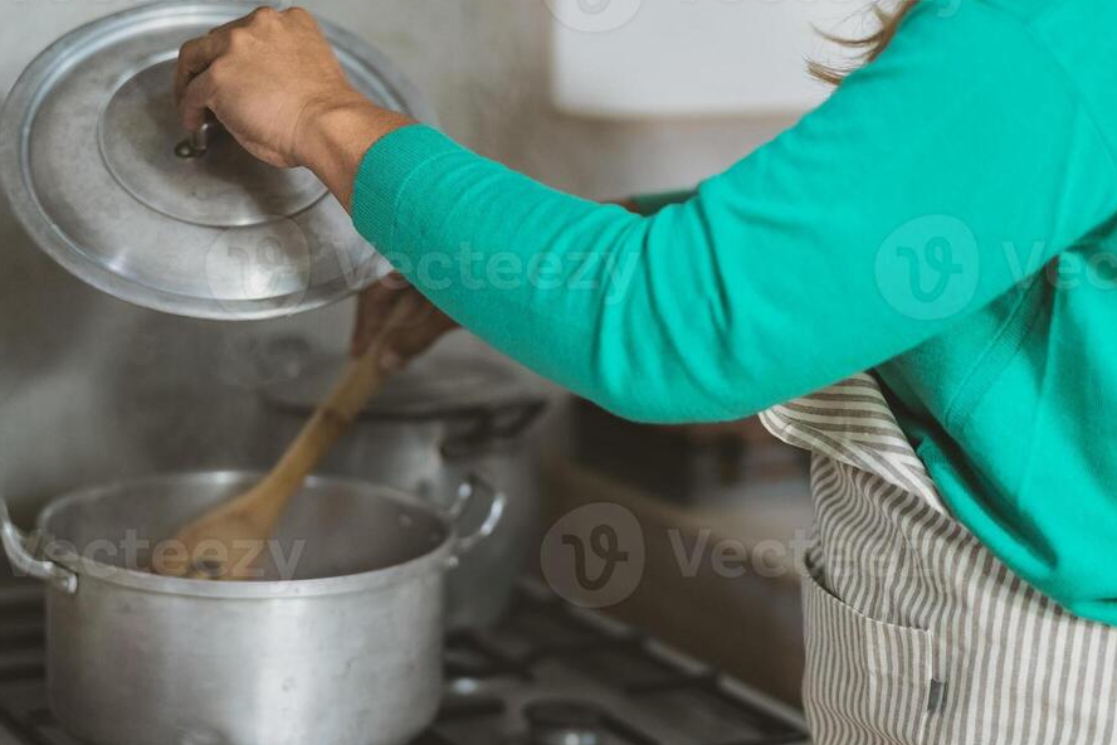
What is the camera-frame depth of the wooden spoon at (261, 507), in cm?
123.3
